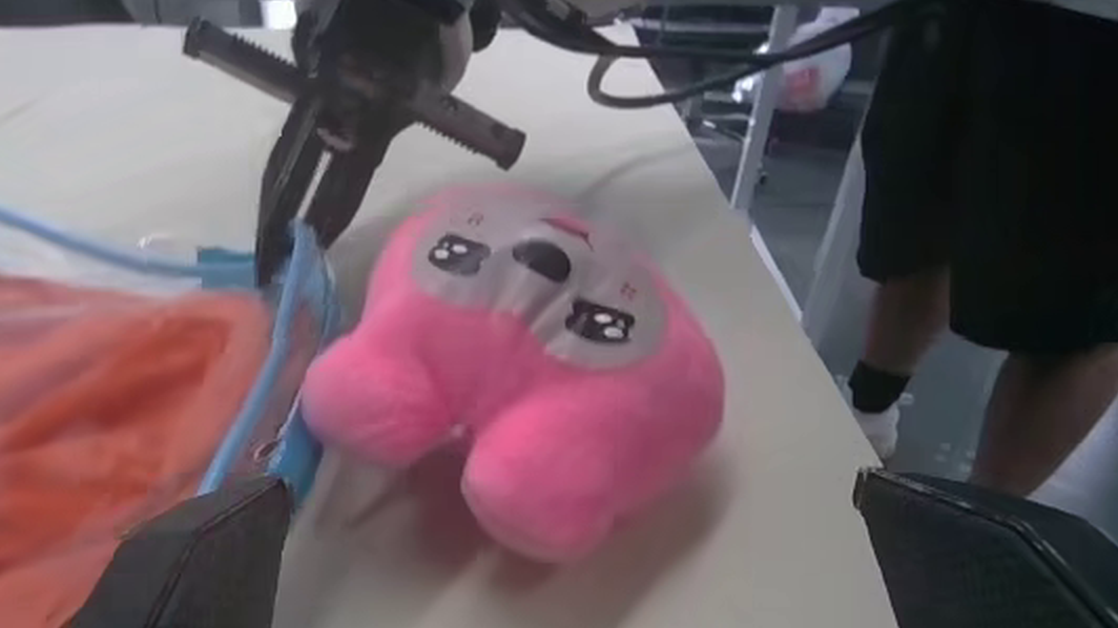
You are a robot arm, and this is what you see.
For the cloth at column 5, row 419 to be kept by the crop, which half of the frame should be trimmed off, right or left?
right
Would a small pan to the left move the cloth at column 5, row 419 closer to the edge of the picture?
no
